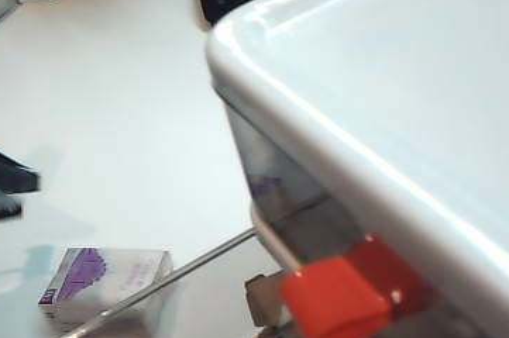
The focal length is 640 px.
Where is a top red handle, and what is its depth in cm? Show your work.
Pixel: (340, 299)
Opposite edges: (332, 257), (377, 331)
Size in pixels = √((377 − 332)² + (331 − 257)²) = 87 px
Physical size ≈ 1.6 cm
Depth = focal length × physical size / size in pixels = 640 × 1.6 / 87 = 11.8 cm
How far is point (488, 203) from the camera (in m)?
0.09
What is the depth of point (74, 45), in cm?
76.2
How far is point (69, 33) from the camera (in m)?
0.80
